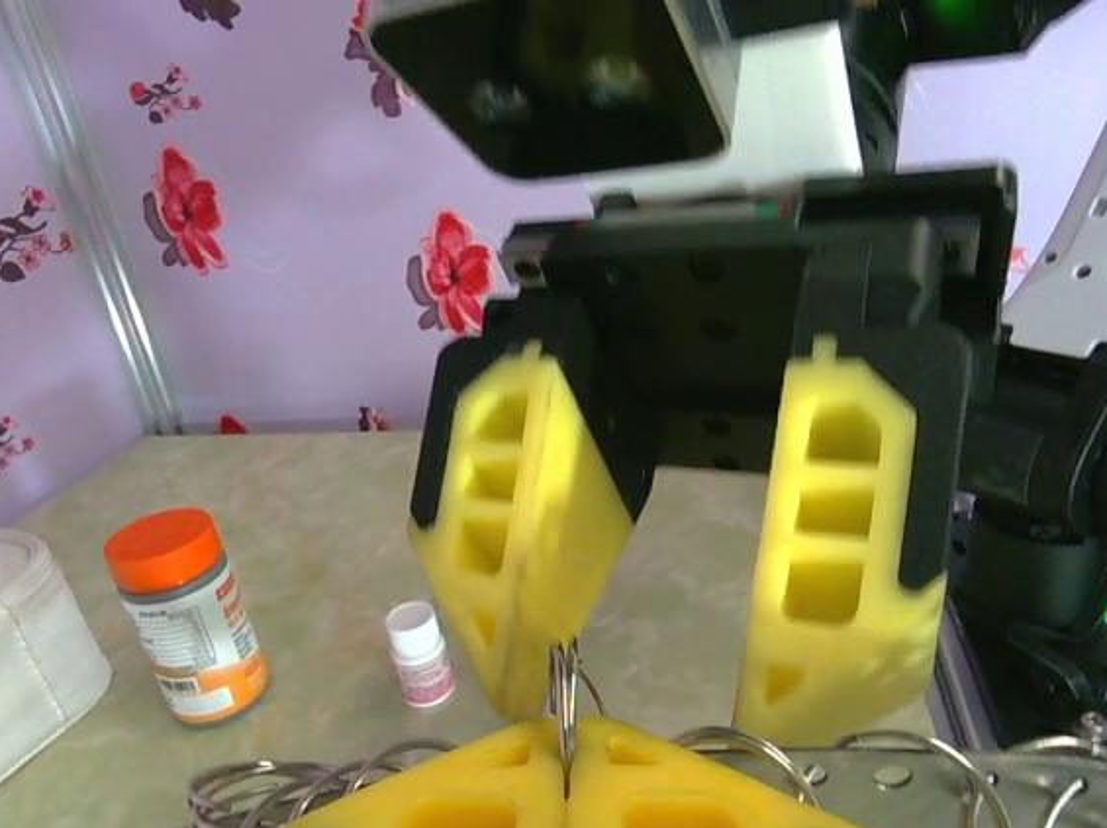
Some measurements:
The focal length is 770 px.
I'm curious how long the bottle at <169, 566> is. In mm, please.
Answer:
~115 mm
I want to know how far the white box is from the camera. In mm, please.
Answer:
~390 mm
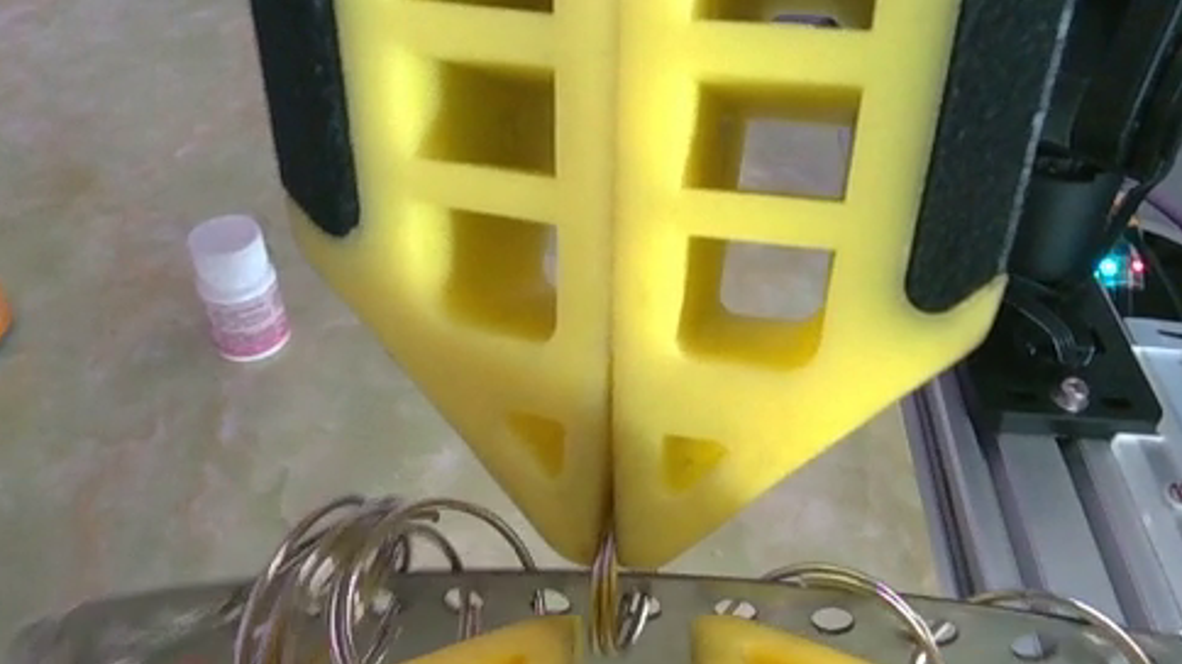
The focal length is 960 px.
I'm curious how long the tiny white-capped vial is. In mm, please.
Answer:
~55 mm
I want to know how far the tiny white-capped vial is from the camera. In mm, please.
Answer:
~346 mm
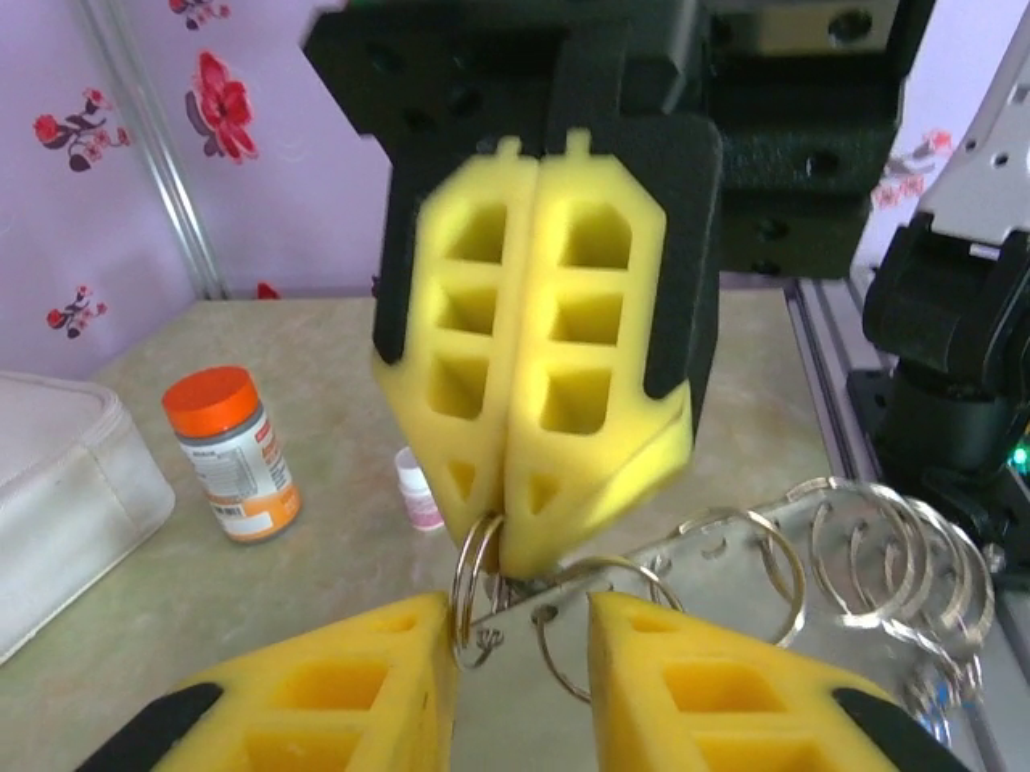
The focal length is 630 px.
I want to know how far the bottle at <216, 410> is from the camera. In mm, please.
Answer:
~365 mm
